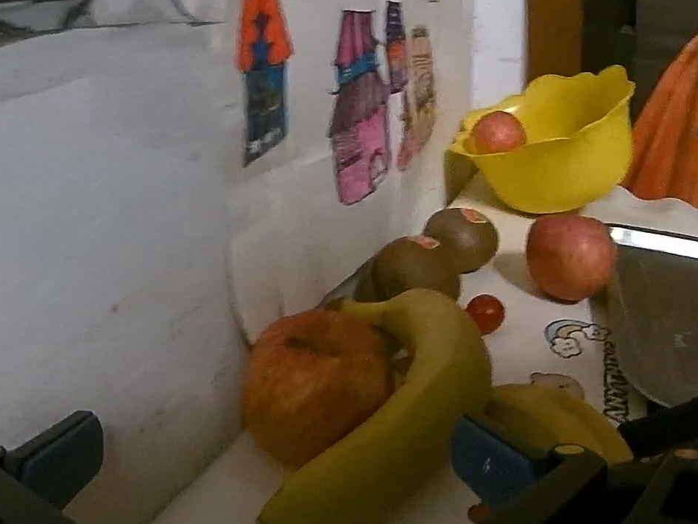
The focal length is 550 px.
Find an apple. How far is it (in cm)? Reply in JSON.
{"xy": [319, 376], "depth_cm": 20.4}
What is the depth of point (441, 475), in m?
0.216
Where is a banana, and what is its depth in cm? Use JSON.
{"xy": [364, 476], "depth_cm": 17.8}
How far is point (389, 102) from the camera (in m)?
0.330
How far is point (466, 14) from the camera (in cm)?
56.9
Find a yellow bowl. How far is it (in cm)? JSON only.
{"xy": [576, 153], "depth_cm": 43.4}
